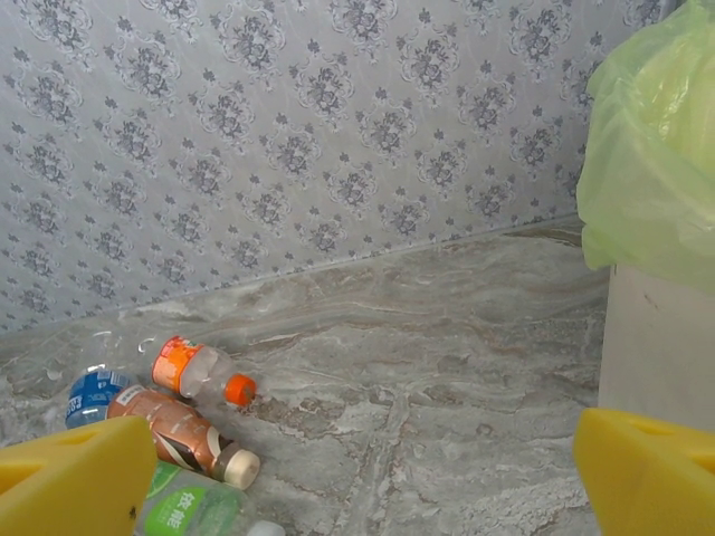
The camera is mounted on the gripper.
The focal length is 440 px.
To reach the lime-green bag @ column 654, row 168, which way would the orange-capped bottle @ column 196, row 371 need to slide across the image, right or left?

Right

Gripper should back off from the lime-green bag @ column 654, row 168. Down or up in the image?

Down

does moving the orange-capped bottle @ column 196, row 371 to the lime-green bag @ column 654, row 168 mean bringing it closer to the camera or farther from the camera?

Closer

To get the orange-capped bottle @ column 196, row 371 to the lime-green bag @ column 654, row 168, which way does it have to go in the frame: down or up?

Up

